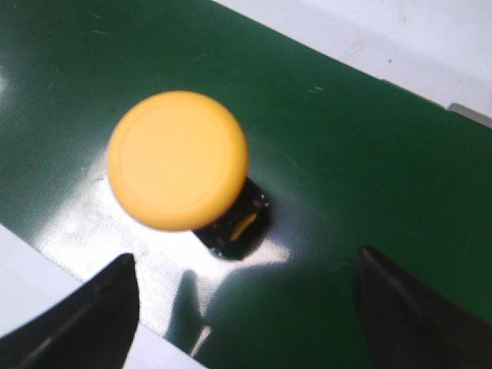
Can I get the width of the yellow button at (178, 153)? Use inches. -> 1.5
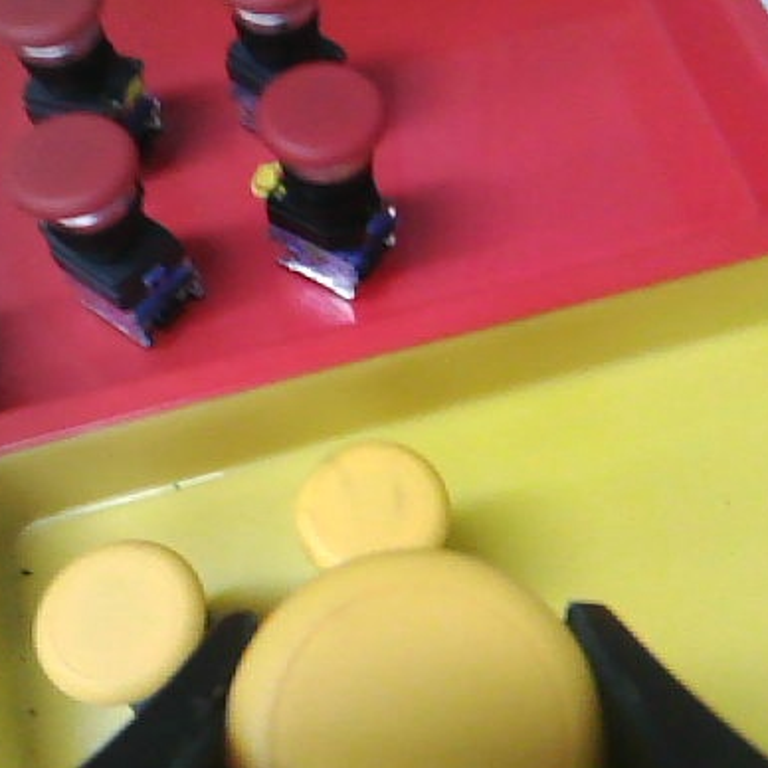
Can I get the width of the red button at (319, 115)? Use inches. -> 1.4
